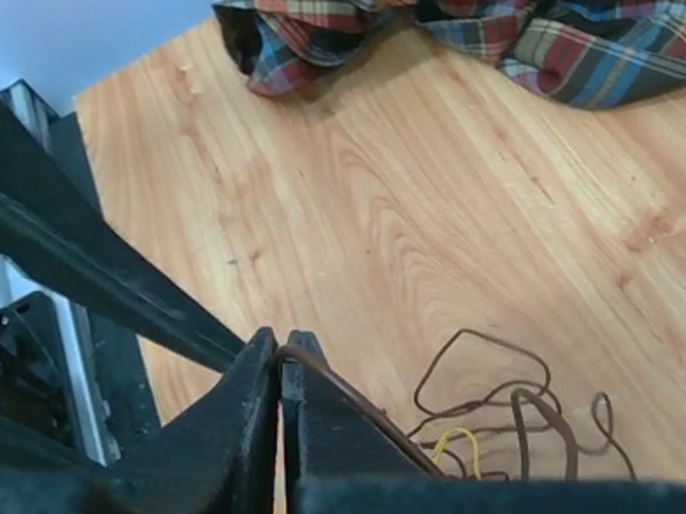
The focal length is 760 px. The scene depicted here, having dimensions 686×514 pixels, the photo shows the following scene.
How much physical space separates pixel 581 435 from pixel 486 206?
0.446 feet

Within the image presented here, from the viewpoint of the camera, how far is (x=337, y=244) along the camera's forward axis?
445 millimetres

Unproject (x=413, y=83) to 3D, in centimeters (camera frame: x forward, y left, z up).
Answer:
(48.2, -4.4, 11.1)

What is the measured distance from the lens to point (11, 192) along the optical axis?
0.439 feet

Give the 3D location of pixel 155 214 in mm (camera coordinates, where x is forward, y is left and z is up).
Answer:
(498, 125, 28)

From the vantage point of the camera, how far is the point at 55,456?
0.138m

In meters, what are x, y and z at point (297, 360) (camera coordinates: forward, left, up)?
(0.123, 0.008, -0.017)

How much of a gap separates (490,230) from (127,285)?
301mm

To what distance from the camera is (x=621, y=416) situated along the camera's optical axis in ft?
1.168

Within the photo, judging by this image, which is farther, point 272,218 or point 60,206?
point 272,218

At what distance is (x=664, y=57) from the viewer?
40.8 cm

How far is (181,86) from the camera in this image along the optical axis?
0.546 meters

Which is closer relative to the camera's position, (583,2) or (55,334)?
(583,2)

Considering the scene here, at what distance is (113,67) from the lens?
628 mm

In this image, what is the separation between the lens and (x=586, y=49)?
421 millimetres

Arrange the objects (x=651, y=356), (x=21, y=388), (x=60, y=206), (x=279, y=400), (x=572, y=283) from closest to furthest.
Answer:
(x=279, y=400)
(x=60, y=206)
(x=651, y=356)
(x=572, y=283)
(x=21, y=388)

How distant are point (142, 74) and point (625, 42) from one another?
34.0cm

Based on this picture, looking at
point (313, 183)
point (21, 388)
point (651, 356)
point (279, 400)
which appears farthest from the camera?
point (313, 183)

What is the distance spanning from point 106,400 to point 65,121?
9.69 inches

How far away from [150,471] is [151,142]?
47.7cm

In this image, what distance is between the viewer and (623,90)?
0.416 m

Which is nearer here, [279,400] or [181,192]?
[279,400]

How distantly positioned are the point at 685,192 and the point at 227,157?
27.8 cm
